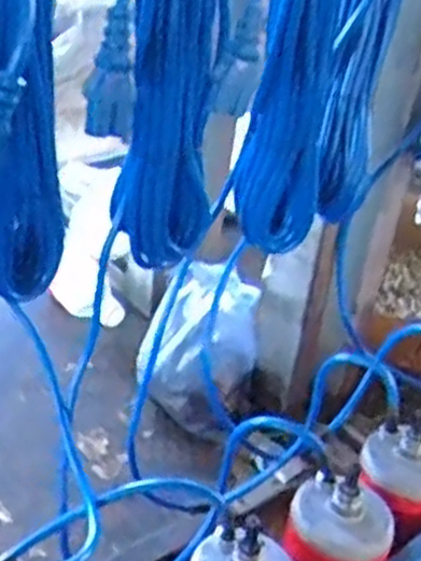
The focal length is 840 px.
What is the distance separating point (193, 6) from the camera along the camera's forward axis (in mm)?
502

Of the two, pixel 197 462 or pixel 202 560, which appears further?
pixel 197 462

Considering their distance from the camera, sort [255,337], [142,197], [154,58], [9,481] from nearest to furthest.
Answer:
[154,58] < [142,197] < [9,481] < [255,337]

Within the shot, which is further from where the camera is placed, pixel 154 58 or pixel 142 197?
pixel 142 197

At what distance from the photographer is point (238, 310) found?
91.9 centimetres

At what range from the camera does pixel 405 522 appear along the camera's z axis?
27.72 inches

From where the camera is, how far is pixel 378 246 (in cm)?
89.9

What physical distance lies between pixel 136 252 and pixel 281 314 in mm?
336

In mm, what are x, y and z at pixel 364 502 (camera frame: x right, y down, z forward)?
(114, 165, 656)

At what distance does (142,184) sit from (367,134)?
0.231 meters

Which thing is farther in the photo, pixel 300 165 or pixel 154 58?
pixel 300 165

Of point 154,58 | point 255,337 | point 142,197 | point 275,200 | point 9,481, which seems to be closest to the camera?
point 154,58

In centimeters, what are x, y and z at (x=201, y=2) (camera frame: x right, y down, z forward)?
(-0.5, -16.9, 50.3)

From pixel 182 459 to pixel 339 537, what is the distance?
11.86 inches

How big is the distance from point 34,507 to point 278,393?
0.298 metres

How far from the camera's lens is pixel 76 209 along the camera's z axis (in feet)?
4.147

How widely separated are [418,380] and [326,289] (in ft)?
0.445

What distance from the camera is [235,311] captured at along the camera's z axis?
92.1 cm

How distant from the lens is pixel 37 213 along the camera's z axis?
522mm

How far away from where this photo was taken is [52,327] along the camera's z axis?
1057mm

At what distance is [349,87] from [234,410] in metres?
0.422

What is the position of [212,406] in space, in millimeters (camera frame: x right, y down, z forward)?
(1, 138, 941)

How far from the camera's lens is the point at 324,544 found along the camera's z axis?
2.123ft
